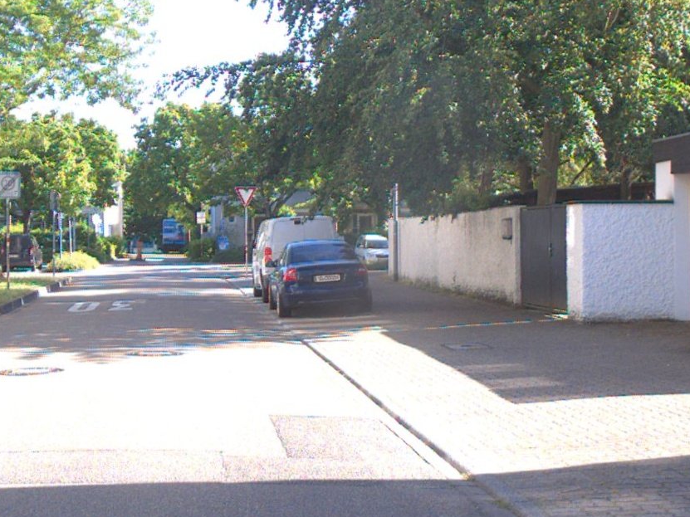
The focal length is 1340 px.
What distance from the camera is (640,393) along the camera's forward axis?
12596 millimetres

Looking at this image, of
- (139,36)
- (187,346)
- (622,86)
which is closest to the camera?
(187,346)

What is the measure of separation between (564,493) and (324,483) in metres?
1.49

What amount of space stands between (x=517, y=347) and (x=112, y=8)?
26.7m

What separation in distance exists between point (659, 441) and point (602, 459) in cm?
75

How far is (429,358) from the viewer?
16.7 m

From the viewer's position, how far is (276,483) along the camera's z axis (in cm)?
855

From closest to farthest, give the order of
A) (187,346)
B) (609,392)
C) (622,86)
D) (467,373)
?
(609,392), (467,373), (187,346), (622,86)

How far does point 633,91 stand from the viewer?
72.7 feet

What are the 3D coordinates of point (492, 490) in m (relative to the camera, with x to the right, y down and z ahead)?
(0.92, 1.38, 8.52)

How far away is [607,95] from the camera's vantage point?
25100mm

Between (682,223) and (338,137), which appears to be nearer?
(682,223)

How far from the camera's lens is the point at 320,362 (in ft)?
55.8

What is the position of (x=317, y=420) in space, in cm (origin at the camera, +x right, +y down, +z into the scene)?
(-24, 133, 1162)

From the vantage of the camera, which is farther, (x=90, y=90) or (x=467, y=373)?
(x=90, y=90)

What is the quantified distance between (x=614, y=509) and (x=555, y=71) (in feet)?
58.3

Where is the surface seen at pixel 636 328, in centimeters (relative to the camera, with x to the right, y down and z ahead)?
(436, 99, 2068)

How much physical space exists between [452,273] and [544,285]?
7.58 meters

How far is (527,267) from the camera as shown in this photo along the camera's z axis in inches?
991

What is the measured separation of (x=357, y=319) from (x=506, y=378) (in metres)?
10.4

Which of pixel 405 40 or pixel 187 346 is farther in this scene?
pixel 405 40

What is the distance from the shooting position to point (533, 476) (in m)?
8.87

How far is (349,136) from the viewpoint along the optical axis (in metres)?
23.8
